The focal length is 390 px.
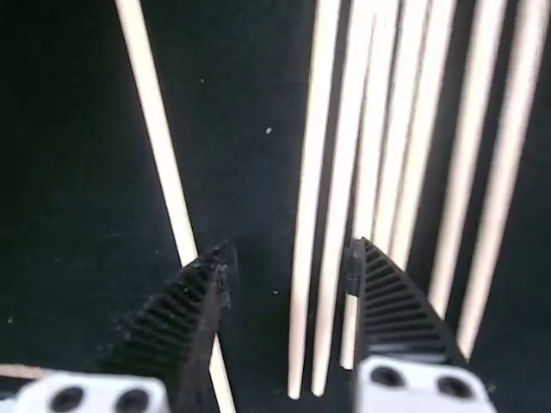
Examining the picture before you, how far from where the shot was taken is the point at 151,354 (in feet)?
0.280

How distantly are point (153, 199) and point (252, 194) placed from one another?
0.104 ft

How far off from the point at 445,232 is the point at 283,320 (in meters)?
0.066

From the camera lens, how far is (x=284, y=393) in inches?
6.31

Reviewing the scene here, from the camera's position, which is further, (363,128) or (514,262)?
(514,262)

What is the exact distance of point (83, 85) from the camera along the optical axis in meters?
0.111

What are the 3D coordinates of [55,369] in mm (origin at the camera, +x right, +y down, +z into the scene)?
(-81, 63, 148)

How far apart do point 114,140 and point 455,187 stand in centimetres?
10.9

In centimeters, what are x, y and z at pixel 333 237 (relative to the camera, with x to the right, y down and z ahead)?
(2.2, 1.3, 13.4)

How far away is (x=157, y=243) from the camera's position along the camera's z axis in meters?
0.131

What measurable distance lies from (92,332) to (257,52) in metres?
0.113

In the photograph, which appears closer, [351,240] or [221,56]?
[221,56]

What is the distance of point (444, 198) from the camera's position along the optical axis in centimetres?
13.1

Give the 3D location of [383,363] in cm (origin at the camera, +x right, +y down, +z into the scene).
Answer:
(2.2, 3.2, 7.7)

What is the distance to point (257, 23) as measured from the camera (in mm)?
109

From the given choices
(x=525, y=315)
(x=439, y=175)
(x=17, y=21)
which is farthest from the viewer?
(x=525, y=315)

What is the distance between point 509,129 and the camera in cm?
12.3

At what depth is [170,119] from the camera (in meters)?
0.117

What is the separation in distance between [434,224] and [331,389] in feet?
0.260

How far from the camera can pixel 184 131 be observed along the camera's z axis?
11.8cm

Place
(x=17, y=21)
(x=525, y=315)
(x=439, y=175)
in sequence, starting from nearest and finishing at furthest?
1. (x=17, y=21)
2. (x=439, y=175)
3. (x=525, y=315)

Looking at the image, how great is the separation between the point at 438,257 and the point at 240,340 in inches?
3.08

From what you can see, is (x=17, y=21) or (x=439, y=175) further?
(x=439, y=175)
